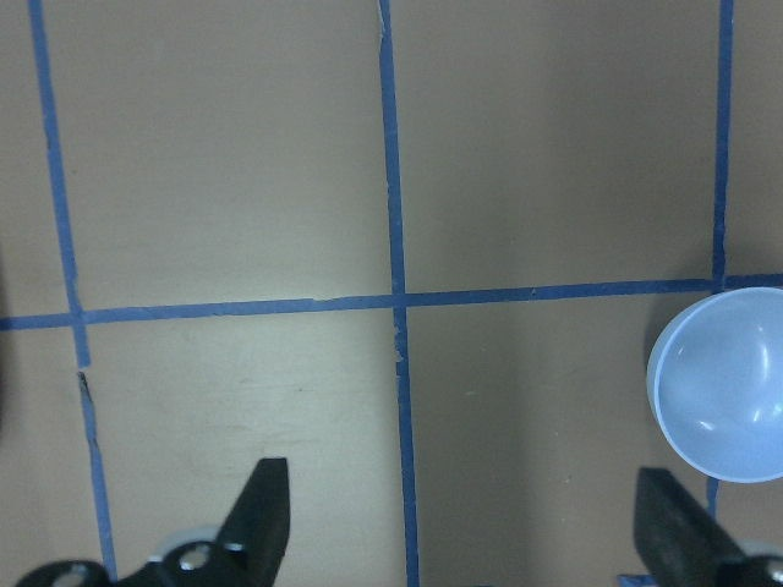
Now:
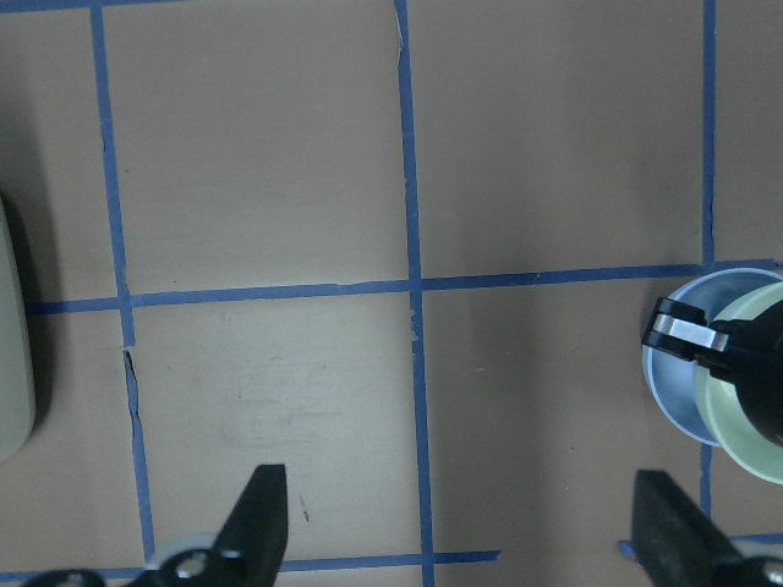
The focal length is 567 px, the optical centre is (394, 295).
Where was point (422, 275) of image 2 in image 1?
[407, 290]
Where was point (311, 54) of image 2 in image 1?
[282, 43]
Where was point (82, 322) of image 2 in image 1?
[31, 341]
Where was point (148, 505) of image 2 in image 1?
[108, 539]
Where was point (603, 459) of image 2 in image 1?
[603, 487]
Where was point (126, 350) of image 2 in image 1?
[81, 372]
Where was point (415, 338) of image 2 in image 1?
[399, 358]
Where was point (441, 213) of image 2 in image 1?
[428, 222]
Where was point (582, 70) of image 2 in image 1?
[586, 63]
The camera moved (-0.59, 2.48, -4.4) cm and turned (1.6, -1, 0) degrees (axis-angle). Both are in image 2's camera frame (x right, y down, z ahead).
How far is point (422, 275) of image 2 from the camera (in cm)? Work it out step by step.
In image 1: (407, 290)
Lens distortion: small
Without the rotation = (407, 290) rotated by (-1.6, 1, 0) degrees = (417, 306)
Shift in y = 306 - 275 = 31 px
Pixels from centre = 306 - 295 = 11 px
Depth = (focal length × move down - pixels from centre × move ahead) / shift = (567 × 2.48 - 11 × (-4.4)) / 31 = (1406.16 - (-48.4)) / 31 = 1454.56 / 31 = 46.9 cm
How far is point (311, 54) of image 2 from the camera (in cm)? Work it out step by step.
In image 1: (282, 43)
Lens distortion: small
Without the rotation = (282, 43) rotated by (-1.6, 1, 0) degrees = (294, 63)
Shift in x = 294 - 311 = -17 px
Pixels from centre = 294 - 394 = -100 px
Depth = (focal length × move right - pixels from centre × move ahead) / shift = (567 × (-0.59) - (-100) × (-4.4)) / (-17) = (-334.53 - 440) / (-17) = -774.53 / (-17) = 45.6 cm
